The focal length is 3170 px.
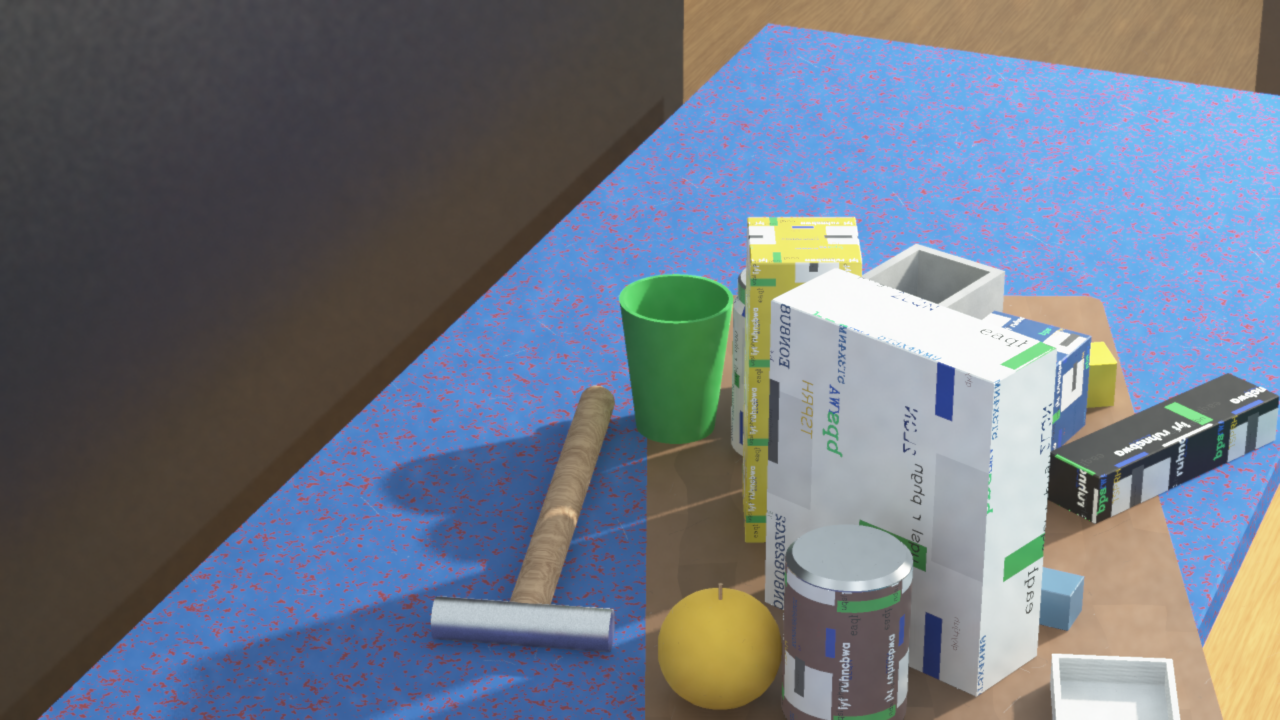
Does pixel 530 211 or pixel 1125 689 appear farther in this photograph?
pixel 530 211

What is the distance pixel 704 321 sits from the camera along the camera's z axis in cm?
214.0

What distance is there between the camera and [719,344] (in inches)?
85.14

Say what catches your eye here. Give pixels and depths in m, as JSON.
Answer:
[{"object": "hammer", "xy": [544, 559], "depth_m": 1.998}]

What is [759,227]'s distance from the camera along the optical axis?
2025 millimetres

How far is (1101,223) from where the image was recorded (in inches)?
99.37

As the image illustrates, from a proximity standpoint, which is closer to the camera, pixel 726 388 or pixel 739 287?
pixel 739 287

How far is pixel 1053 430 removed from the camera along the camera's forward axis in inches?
85.25

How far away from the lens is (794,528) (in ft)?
6.42

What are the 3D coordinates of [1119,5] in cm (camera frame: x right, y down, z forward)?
(79.2, -58.6, 523.9)

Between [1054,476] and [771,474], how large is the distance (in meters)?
0.24

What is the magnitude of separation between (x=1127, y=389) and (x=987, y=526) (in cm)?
44.6

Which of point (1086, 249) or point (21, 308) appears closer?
point (21, 308)

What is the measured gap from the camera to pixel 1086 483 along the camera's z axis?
208.4 cm

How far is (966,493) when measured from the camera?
6.070 feet

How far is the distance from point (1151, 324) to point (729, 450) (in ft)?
1.23

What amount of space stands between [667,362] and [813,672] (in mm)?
372

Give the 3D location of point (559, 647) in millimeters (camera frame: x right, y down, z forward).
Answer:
(-49, 176, 1943)
